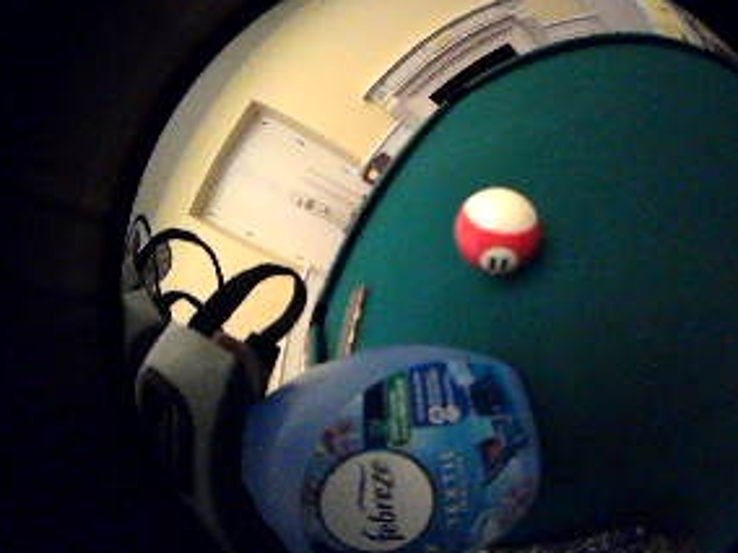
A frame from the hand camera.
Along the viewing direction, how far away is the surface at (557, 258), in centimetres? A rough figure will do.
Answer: About 10 centimetres
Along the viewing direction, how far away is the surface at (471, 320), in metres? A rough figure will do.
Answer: About 0.14 metres
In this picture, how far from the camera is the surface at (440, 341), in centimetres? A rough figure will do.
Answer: About 16 centimetres
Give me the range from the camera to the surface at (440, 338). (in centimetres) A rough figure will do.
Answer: About 16 centimetres
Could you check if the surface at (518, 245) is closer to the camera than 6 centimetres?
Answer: No
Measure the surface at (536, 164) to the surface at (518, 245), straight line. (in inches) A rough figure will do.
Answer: About 5 inches
